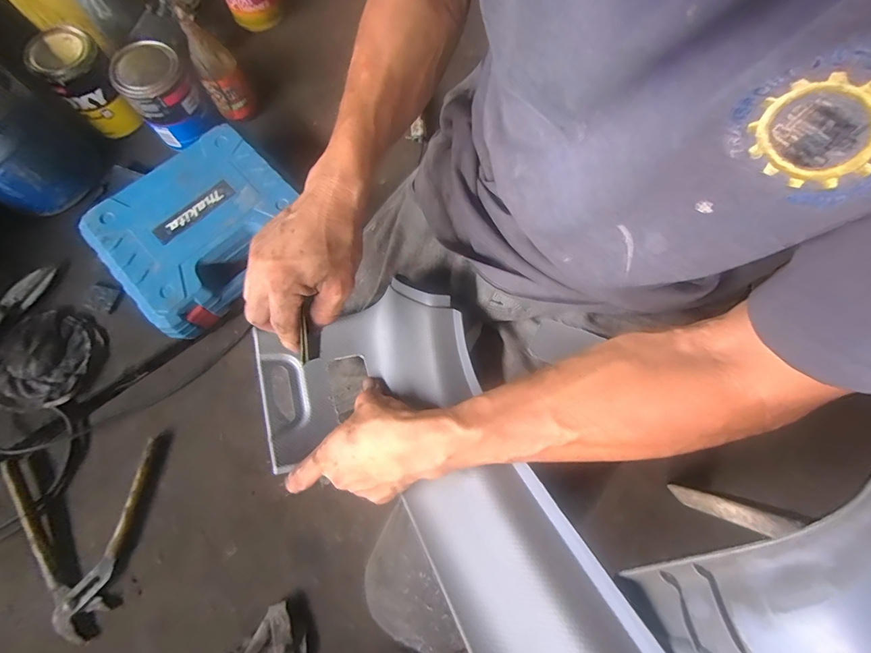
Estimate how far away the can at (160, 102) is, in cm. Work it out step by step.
Opposite edges: (127, 44), (195, 141)
Real size ≈ 19.5 cm
Apparent size = sqrt((195 - 127)^2 + (141 - 44)^2) = 118 px
Focal length ≈ 400 px
Depth = focal length * real size / apparent size = 400 * 19.5 / 118 = 66.1 cm
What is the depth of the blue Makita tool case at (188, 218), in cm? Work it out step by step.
Opposite edges: (125, 292), (278, 171)
Real size ≈ 30.3 cm
Apparent size = sqrt((278 - 125)^2 + (292 - 171)^2) = 195 px
Depth = focal length * real size / apparent size = 400 * 30.3 / 195 = 62.2 cm
